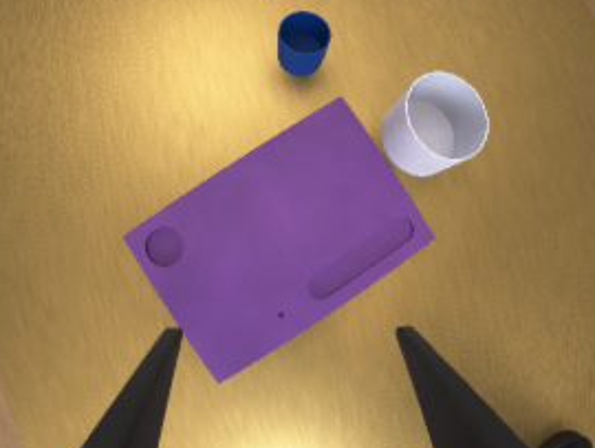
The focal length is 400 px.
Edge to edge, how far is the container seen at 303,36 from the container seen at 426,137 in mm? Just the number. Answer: 62
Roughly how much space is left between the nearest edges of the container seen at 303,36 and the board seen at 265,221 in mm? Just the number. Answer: 28
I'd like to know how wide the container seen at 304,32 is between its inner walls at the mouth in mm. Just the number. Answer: 35
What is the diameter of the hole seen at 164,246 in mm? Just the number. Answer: 28
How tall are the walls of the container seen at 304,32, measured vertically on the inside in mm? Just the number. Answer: 31
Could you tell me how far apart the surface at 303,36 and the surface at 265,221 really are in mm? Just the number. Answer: 148
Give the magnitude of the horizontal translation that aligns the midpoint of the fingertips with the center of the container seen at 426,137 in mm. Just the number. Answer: 163
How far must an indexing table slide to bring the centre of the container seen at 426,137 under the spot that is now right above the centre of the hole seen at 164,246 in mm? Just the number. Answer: 209
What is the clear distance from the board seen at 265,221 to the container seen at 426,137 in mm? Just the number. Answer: 6
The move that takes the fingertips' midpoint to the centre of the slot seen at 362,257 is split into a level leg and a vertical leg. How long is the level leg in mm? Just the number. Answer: 66
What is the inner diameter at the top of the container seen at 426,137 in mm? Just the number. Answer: 60
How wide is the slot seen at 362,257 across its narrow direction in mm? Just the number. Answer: 18
